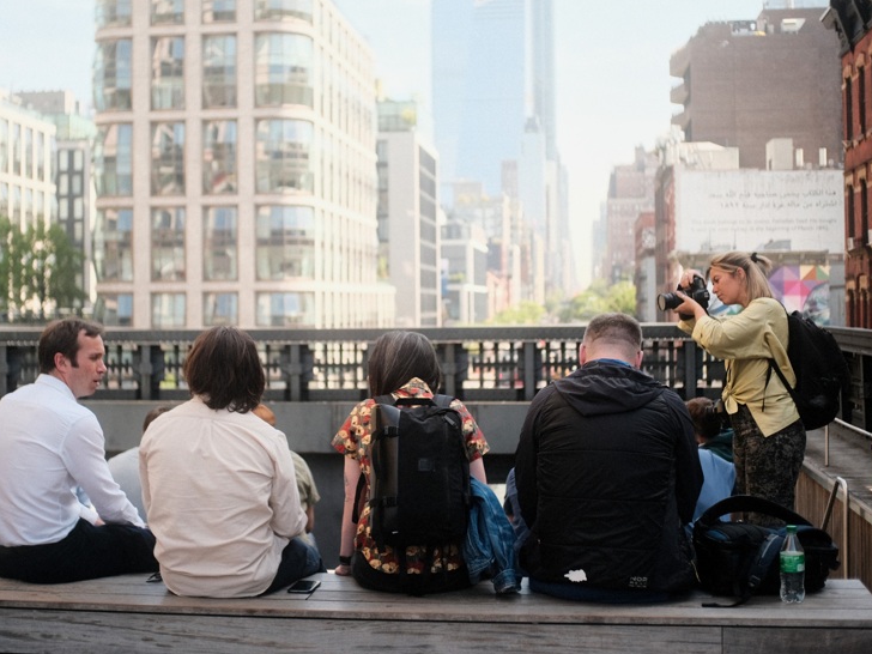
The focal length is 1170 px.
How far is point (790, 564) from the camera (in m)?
4.492
